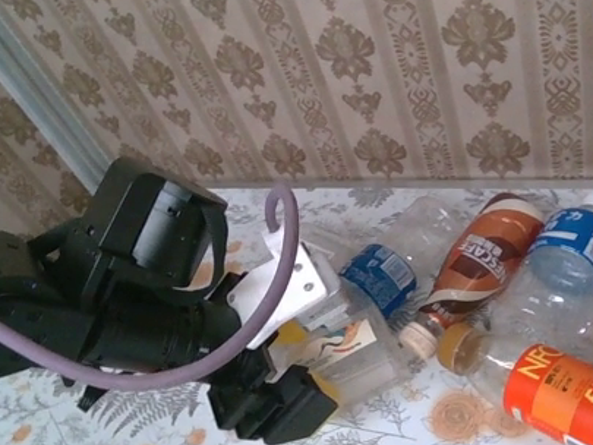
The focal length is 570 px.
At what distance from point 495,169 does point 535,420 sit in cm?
33.6

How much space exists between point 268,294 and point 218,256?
49 mm

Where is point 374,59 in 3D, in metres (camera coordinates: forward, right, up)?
(0.607, 0.082, 0.170)

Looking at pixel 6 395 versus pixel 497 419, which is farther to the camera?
pixel 6 395

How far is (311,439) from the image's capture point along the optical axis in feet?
1.548

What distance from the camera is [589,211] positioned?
0.454 m

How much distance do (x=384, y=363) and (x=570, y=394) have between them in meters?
0.140

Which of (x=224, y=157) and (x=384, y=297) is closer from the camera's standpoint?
(x=384, y=297)

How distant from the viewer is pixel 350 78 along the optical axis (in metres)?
0.639

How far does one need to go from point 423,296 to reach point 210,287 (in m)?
0.248

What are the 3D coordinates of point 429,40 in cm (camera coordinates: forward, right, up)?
(56.5, 13.1, 17.8)

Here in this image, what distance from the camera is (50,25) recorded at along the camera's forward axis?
2.579 ft

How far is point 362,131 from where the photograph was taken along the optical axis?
685mm

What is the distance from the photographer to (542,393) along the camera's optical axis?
36.4 centimetres

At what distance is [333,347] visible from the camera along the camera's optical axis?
0.434 metres

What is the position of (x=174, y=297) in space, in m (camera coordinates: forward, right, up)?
(0.351, -0.073, -0.046)

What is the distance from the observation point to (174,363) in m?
0.353

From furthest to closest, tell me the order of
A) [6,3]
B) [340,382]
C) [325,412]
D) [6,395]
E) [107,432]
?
[6,3], [6,395], [107,432], [340,382], [325,412]

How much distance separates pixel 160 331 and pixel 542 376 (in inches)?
9.92

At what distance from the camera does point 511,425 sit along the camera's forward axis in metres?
0.413

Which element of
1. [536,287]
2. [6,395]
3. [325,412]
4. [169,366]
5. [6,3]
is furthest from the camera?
[6,3]

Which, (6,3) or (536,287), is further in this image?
(6,3)

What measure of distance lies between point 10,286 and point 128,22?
1.690 feet
